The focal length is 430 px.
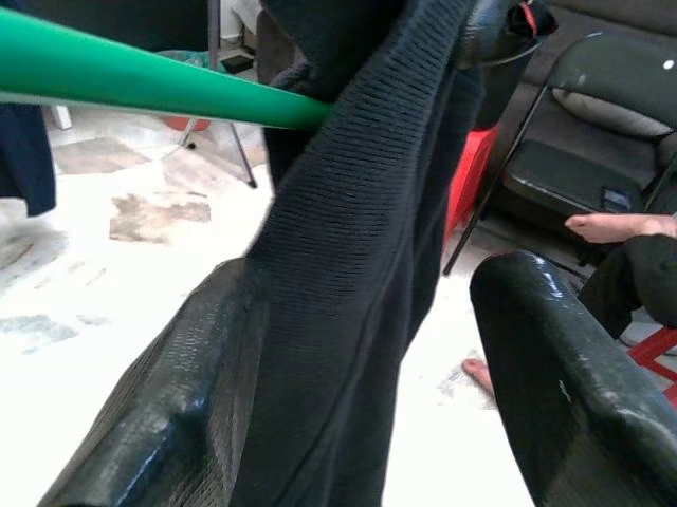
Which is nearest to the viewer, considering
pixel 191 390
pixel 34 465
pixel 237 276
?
pixel 191 390

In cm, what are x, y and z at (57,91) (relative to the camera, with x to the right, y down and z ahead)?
(-4.1, -2.3, 6.1)

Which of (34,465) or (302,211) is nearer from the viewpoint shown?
(302,211)

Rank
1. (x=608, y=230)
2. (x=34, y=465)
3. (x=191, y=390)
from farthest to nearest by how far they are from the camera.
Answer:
(x=608, y=230)
(x=34, y=465)
(x=191, y=390)

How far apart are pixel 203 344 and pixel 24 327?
3.866 feet

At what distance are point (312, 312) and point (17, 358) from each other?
111.3cm

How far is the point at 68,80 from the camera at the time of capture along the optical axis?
0.06 metres

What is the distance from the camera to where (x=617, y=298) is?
0.92 m

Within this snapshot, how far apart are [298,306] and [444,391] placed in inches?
41.42

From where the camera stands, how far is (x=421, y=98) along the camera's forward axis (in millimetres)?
95

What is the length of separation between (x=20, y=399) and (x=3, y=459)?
11.7 cm

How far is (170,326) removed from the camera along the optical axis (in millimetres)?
65

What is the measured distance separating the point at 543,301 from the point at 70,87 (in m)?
0.08

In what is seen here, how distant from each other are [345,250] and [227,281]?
3.3 cm

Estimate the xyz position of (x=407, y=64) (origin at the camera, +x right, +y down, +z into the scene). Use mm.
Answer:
(14, -40, 90)

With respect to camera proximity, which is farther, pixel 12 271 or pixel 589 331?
pixel 12 271

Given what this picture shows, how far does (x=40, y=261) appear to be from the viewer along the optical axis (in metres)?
1.11

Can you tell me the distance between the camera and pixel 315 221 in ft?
0.32

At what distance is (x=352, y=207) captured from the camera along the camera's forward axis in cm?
9.8

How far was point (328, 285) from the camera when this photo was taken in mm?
108

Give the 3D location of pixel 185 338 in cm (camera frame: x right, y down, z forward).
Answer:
(-2.3, 1.3, 6.3)

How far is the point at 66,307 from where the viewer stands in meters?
1.03

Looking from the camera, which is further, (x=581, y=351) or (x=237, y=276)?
(x=237, y=276)
